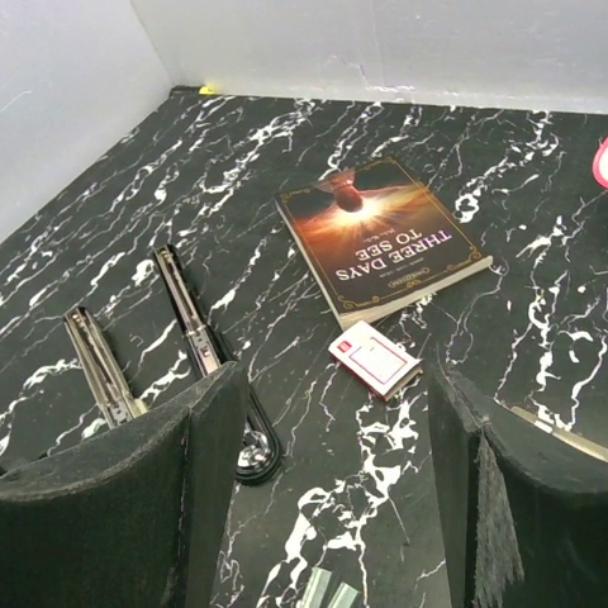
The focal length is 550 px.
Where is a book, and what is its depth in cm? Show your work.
Location: (386, 247)
Edges: (309, 266), (440, 203)
Span in the image = sqrt((440 - 309)**2 + (266 - 203)**2) = 145 px
Physical span ~ 14.5 cm
Distance = focal length * physical span / span in the image = 550 * 14.5 / 145 = 55.0 cm
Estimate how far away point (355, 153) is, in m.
0.651
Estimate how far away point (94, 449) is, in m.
0.088
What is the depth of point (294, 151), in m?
0.684
